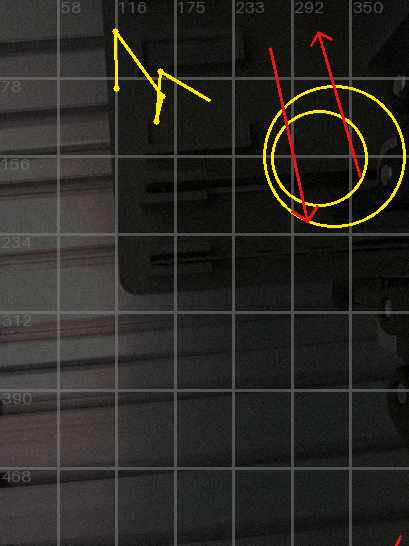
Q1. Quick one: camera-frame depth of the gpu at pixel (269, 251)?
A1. 270 mm

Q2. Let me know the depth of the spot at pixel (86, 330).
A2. 278 mm

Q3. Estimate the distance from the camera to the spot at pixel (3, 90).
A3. 280 mm

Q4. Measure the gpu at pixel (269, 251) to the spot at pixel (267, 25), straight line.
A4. 124 mm

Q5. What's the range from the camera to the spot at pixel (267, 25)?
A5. 277 mm

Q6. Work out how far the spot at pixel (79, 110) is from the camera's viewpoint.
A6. 282 mm

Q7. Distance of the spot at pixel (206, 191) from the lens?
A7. 254 mm

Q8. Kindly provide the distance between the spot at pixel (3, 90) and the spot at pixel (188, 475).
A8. 237 mm

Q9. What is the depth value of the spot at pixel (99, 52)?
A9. 281 mm

